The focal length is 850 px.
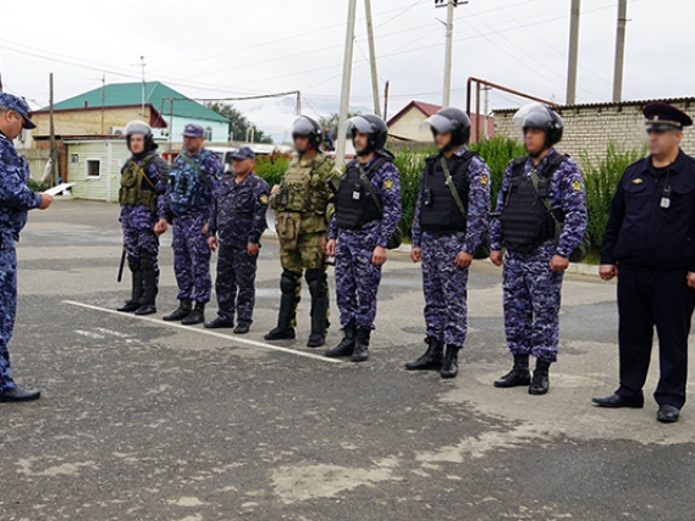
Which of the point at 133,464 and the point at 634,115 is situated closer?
the point at 133,464

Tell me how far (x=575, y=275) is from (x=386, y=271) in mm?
3593

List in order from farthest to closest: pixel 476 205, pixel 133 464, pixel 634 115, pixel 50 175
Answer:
pixel 50 175, pixel 634 115, pixel 476 205, pixel 133 464

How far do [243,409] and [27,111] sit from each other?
8.05 feet

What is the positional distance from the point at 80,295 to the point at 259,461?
6.65 m

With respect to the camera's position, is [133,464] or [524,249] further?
[524,249]

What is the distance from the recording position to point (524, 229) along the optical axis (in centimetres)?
606

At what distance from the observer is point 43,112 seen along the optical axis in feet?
217

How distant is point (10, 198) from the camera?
5.36 m

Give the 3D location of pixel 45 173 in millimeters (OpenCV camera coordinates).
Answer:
(-16551, -4758, 46169)

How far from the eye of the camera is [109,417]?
5.23m

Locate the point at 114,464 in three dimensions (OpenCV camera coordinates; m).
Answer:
(-1.21, 1.06, 4.37)

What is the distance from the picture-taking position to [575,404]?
232 inches

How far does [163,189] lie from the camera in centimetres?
899

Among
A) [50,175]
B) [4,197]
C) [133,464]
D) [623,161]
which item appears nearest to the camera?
[133,464]

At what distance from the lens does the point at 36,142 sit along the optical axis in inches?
2261

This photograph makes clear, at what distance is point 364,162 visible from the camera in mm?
7097

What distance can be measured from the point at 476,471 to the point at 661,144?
2.54 meters

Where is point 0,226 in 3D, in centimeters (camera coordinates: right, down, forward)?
(-225, -22, 546)

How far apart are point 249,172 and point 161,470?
14.7 ft

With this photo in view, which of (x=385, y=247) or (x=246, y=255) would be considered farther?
(x=246, y=255)

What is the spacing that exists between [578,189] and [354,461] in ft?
8.62

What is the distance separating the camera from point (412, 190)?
1984cm
